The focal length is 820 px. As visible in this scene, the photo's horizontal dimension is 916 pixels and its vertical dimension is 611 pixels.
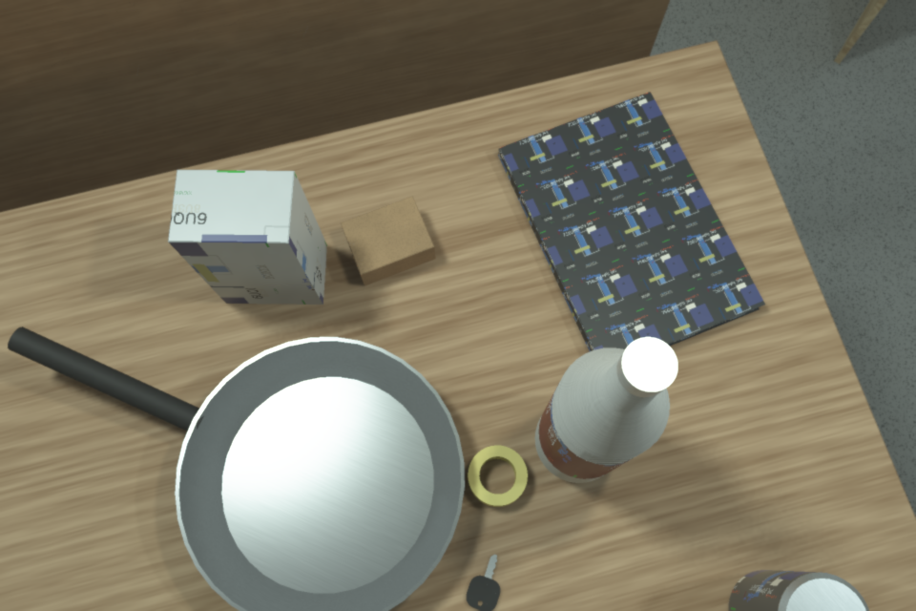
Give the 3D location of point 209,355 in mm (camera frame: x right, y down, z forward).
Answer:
(-230, 46, 760)

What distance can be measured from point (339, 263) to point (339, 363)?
10.5 cm

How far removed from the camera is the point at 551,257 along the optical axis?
0.767 metres

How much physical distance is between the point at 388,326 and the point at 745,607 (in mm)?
382

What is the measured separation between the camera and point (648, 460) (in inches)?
28.67

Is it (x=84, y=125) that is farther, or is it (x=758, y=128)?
(x=758, y=128)

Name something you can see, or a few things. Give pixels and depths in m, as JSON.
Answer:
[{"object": "bottle", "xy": [606, 410], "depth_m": 0.509}]

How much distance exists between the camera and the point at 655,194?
2.574 ft

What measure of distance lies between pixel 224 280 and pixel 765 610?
503mm

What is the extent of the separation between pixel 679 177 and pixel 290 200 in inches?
14.92

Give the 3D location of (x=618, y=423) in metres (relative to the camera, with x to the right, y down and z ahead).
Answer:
(0.100, 0.073, 0.513)

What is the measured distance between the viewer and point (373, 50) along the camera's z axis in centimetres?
91.0

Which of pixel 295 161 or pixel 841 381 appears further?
pixel 295 161

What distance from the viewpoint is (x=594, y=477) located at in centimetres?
68.2

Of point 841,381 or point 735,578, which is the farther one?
point 841,381

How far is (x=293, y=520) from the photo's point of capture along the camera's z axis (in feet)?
2.336

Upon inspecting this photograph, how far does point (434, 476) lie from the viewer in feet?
2.363

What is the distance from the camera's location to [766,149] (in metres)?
1.859
